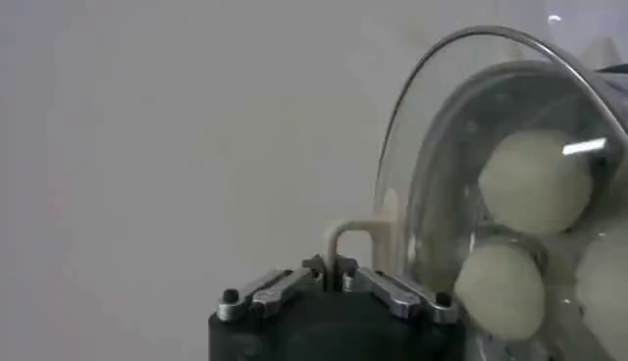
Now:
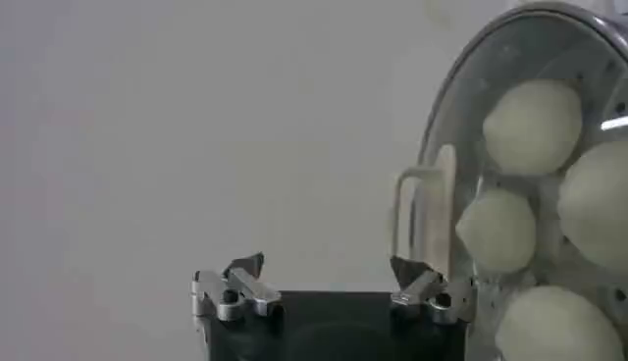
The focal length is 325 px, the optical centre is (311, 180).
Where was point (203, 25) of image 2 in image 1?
[164, 59]
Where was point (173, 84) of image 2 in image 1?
[133, 125]
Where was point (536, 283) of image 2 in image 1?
[549, 356]
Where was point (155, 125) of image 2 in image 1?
[115, 171]
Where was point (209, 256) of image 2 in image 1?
[183, 314]
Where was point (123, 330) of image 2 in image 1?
out of view
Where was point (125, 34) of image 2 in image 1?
[77, 73]
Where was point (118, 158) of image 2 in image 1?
[74, 212]
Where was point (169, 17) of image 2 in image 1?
[126, 51]
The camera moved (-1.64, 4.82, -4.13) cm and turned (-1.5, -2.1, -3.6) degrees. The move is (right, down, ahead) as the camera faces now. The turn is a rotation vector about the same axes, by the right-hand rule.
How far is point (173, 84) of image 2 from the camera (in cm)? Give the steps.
Match in image 1: (133, 125)
Lens distortion: small
With the camera's turn undone = (133, 125) rotated by (1.5, 2.1, 3.6) degrees = (151, 107)
Shift in y = 107 - 84 = 23 px
Pixels from centre = 107 - 180 = -73 px
Depth = (focal length * move down - pixels from centre * move ahead) / shift = (325 * 4.82 - (-73) * (-4.13)) / 23 = (1566.5 - 301.49) / 23 = 1265.01 / 23 = 55.0 cm
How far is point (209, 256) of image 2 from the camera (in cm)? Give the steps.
Match in image 1: (183, 314)
Lens distortion: small
With the camera's turn undone = (183, 314) rotated by (1.5, 2.1, 3.6) degrees = (190, 295)
Shift in y = 295 - 256 = 39 px
Pixels from centre = 295 - 180 = 115 px
Depth = (focal length * move down - pixels from centre * move ahead) / shift = (325 * 4.82 - 115 * (-4.13)) / 39 = (1566.5 - (-474.95)) / 39 = 2041.45 / 39 = 52.3 cm
